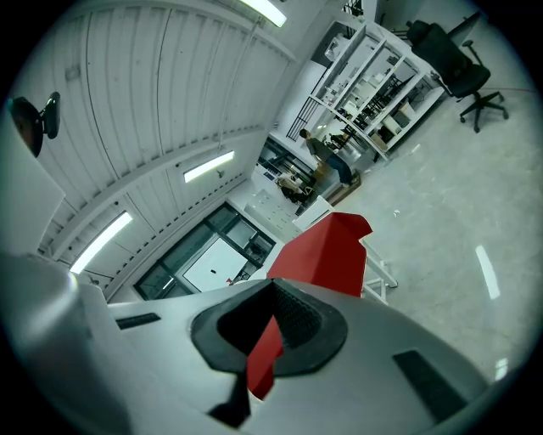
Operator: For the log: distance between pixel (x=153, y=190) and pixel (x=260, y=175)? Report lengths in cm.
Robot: approx 238.6 cm
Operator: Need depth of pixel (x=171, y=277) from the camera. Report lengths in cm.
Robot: It's roughly 200.0 cm from the lens.
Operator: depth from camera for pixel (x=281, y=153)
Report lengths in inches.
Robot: Close to 121.0 in.
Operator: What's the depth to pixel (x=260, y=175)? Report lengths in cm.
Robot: Its depth is about 323.4 cm.
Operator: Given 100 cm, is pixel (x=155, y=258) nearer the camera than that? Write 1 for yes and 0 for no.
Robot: 0
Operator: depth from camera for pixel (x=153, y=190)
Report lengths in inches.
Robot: Its depth is about 55.5 in.
